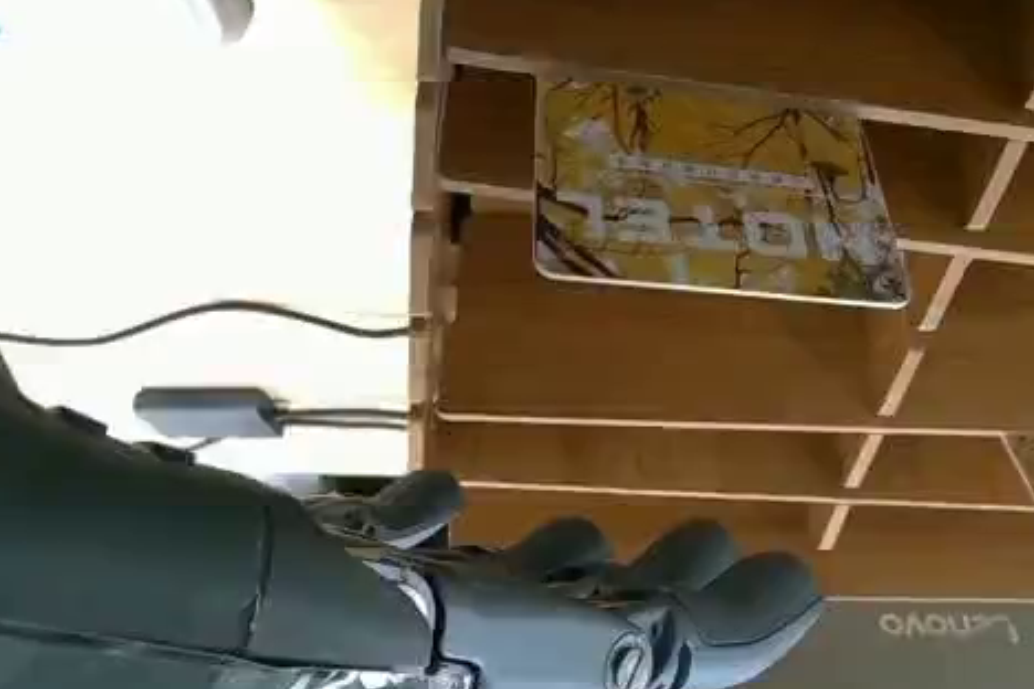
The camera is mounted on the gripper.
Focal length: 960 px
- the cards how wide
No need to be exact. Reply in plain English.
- 53 millimetres wide.
